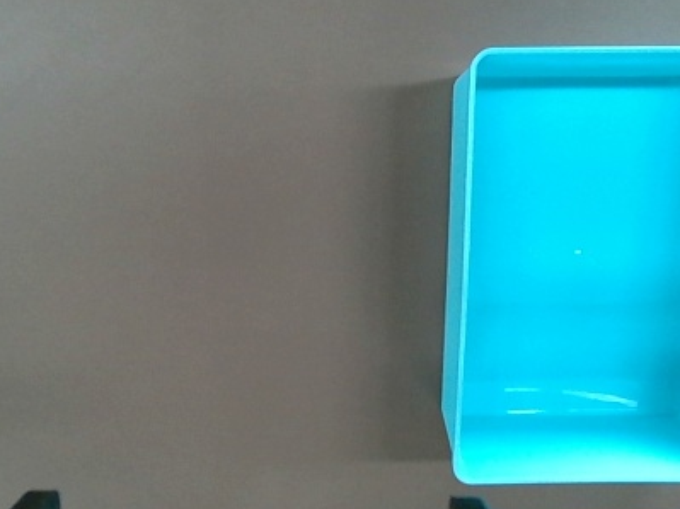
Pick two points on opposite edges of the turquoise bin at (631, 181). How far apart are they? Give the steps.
Actual size ≈ 32.3 cm
Edges: (626, 480), (642, 47)
Size in pixels = √((642 − 626)² + (480 − 47)²) = 433 px
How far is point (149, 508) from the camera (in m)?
0.625
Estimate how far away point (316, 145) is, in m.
0.551
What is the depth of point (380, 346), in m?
0.588
